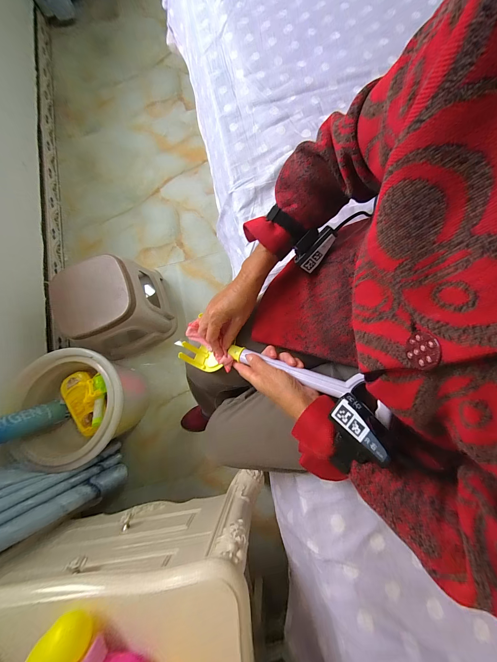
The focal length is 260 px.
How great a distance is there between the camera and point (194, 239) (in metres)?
1.071

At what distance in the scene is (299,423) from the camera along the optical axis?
0.315m

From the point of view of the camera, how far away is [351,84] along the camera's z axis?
1.739ft

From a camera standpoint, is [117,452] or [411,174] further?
[117,452]

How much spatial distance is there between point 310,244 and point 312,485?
0.377 metres

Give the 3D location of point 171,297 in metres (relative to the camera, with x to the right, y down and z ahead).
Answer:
(-0.296, -0.141, 1.046)

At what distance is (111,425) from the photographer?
77.3 centimetres

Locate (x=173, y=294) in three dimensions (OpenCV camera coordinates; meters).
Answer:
(-0.289, -0.154, 1.044)

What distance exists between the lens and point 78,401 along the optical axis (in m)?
0.798

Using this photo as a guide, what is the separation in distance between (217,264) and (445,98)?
96.5 centimetres

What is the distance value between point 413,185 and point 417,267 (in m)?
0.055

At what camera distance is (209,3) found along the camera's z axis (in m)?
0.589

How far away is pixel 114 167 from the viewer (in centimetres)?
109.2

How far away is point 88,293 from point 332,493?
0.817 metres

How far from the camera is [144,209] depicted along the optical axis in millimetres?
1073

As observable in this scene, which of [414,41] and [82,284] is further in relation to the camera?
[82,284]

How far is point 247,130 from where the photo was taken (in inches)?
21.90

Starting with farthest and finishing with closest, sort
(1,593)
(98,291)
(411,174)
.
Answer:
(98,291), (1,593), (411,174)

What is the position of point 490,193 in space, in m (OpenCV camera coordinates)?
(0.139, -0.080, 0.138)

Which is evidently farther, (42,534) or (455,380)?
(42,534)

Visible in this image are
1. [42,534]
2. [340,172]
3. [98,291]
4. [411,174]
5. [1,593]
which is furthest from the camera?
[98,291]

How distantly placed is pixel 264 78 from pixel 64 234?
96.8 centimetres

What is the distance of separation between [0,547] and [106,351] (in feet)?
1.720
